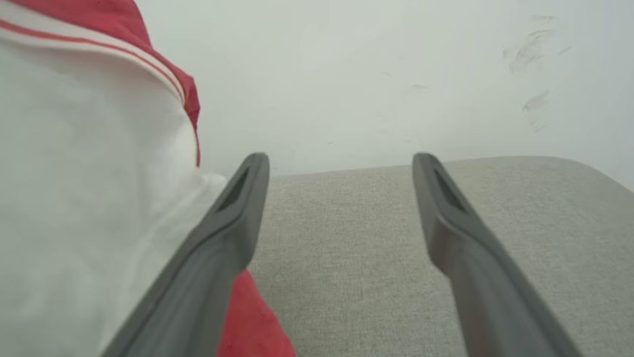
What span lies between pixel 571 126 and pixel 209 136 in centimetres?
65.0

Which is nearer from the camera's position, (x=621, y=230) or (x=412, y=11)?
(x=621, y=230)

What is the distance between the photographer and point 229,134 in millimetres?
644

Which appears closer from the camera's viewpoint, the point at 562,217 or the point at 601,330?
the point at 601,330

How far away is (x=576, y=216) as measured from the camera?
1.120 feet

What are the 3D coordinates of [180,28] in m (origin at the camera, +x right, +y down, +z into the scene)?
(-0.220, -0.241, 0.566)

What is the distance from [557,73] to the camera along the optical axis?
0.56 meters

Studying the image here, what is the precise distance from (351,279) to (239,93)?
0.42 meters

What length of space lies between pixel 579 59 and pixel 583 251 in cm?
41.9

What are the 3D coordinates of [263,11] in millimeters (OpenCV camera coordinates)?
(-86, -264, 549)

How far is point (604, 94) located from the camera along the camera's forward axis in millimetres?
576

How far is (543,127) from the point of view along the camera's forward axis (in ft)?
2.00

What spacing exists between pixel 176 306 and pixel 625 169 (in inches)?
33.08

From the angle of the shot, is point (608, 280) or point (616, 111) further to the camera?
point (616, 111)

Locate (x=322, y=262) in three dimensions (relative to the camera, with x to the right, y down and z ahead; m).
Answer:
(0.005, 0.072, 0.322)

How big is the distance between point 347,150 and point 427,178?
21.99 inches

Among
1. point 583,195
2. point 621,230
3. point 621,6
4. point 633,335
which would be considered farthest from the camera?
point 621,6

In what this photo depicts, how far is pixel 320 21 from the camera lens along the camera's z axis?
0.55m

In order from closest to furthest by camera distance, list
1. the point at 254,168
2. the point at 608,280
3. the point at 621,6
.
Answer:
the point at 254,168 < the point at 608,280 < the point at 621,6

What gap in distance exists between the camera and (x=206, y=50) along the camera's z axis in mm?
580

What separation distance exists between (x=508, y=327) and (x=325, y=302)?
9.18 inches

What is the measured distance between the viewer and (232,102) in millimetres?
618

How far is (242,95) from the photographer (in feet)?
2.01
